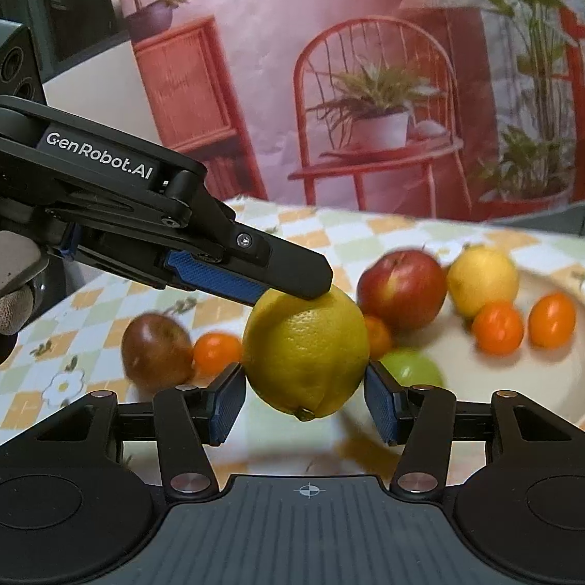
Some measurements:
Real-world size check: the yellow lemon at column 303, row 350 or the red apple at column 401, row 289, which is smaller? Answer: yellow lemon
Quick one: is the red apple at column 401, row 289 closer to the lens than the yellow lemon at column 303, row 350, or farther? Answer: farther
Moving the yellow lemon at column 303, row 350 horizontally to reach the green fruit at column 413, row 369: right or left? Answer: right
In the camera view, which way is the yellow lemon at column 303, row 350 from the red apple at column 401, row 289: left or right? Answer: left
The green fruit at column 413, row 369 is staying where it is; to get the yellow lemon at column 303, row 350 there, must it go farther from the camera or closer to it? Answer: farther
